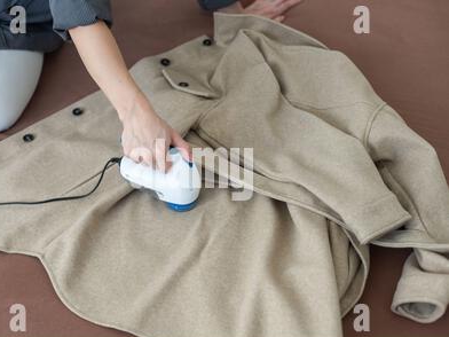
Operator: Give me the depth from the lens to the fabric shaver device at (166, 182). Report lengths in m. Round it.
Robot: 1.5
